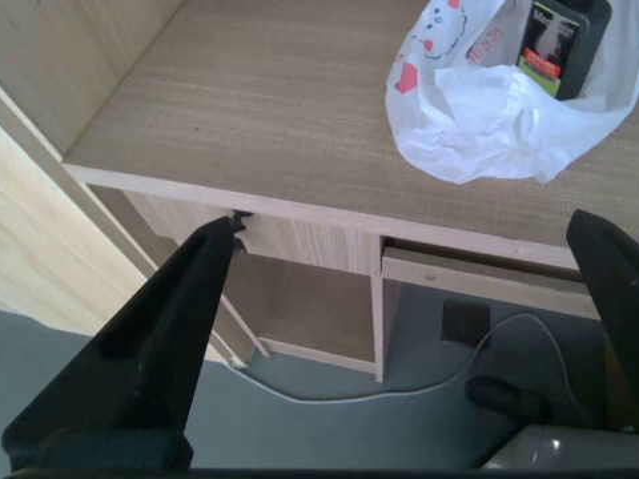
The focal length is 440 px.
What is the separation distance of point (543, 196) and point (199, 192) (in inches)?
11.77

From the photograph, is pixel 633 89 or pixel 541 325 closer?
pixel 633 89

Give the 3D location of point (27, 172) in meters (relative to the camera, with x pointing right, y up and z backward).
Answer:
(-0.271, 0.062, -0.428)

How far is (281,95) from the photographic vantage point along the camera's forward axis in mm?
445

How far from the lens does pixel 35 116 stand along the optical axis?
0.40m

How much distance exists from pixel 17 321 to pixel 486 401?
113.3cm

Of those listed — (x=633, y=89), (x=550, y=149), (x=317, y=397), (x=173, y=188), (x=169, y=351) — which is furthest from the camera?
(x=317, y=397)

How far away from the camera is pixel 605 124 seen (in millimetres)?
261

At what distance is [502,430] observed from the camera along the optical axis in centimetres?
83.6

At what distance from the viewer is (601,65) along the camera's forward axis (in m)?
0.37

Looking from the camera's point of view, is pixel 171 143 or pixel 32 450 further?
pixel 171 143

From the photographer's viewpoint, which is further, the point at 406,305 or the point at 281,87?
the point at 406,305

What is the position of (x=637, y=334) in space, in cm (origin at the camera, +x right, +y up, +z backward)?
(7.0, -2.1, -8.9)

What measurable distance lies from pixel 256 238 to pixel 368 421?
0.58 metres

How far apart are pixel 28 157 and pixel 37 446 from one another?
0.41 meters

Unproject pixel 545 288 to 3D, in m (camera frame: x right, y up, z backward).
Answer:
(0.225, -0.049, -0.412)

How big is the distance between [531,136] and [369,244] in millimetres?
195

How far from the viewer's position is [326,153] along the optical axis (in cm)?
39.6

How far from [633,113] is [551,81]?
3.73 inches

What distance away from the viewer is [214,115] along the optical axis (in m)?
0.44

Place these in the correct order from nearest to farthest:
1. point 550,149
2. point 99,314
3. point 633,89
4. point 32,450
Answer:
point 32,450 < point 550,149 < point 633,89 < point 99,314

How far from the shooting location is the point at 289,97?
0.44 m

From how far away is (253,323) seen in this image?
0.85 m
